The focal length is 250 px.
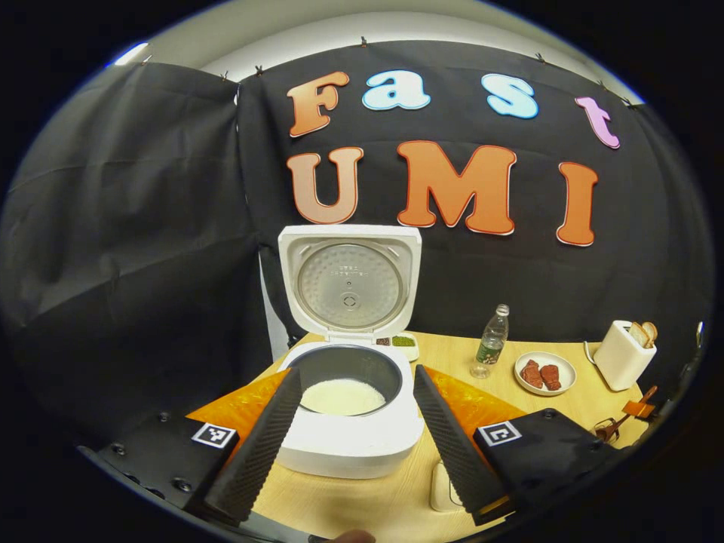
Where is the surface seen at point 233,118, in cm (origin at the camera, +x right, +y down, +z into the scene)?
(-59.3, -82.2, 79.5)

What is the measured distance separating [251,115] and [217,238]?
685 millimetres

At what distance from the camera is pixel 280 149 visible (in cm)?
83.2

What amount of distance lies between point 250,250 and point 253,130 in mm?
632

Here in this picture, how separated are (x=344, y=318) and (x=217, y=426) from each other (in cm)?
41.3

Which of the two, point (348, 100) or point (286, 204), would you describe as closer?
point (348, 100)

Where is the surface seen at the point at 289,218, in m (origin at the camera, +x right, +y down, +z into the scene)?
(-0.296, -0.250, 0.941)

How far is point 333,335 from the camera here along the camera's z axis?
0.489m

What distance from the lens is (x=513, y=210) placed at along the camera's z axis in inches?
22.51

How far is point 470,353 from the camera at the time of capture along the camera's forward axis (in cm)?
60.9

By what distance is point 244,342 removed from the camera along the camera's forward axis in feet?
3.258

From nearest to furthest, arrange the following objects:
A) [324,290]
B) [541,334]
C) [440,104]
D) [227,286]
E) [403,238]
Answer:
[403,238]
[324,290]
[440,104]
[541,334]
[227,286]

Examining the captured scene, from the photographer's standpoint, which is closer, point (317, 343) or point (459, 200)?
point (317, 343)

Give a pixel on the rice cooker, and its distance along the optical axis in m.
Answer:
(352, 407), 0.403 m

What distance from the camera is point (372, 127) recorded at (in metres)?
0.646

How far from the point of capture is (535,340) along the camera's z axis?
649 millimetres

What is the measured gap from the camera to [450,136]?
1.839 feet

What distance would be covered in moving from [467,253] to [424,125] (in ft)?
1.482
